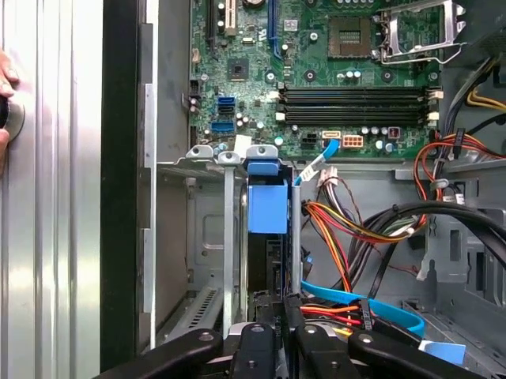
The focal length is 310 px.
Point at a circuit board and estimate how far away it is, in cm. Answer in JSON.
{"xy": [313, 47], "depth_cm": 30.7}
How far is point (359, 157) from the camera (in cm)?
30.8
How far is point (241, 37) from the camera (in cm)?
31.1
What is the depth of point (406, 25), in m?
0.302
